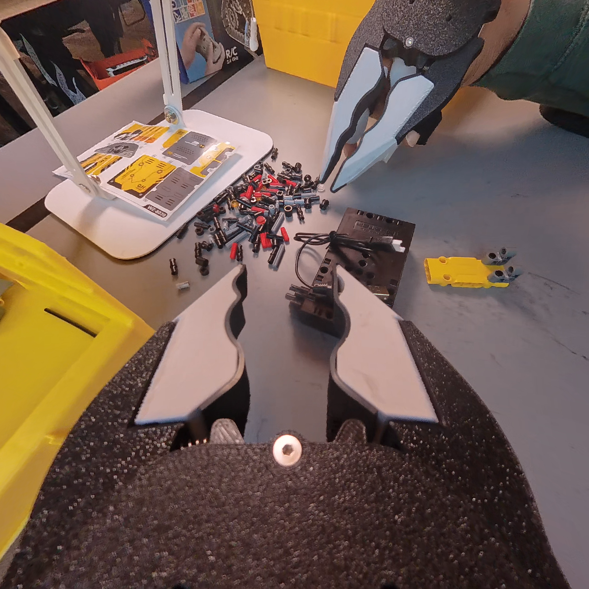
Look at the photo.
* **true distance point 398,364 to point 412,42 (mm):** 237
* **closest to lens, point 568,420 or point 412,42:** point 568,420
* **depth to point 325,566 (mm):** 38
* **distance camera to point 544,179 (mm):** 248
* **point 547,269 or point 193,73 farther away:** point 193,73
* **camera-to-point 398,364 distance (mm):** 77
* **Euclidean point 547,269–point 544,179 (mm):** 118
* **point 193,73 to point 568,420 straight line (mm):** 584
